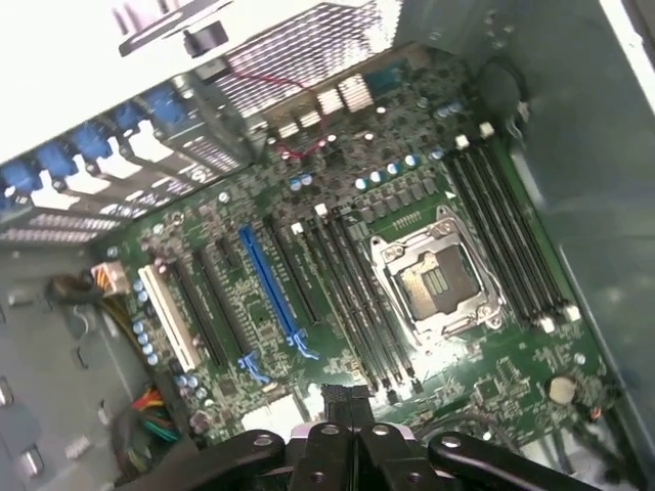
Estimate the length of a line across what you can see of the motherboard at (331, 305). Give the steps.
Physical size ≈ 31.1 cm
Edge pixels: (170, 380), (534, 212)
Size in pixels = √((534 − 170)² + (380 − 212)²) = 401 px
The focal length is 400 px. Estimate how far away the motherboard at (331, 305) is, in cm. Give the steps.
Distance = focal length × physical size ÷ size in pixels = 400 × 31.1 ÷ 401 = 31.0 cm
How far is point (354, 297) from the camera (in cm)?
31.2
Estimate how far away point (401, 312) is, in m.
0.31
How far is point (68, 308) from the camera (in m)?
0.27
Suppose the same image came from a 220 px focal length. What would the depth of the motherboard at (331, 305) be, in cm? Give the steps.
Distance = focal length × physical size ÷ size in pixels = 220 × 31.1 ÷ 401 = 17.1 cm
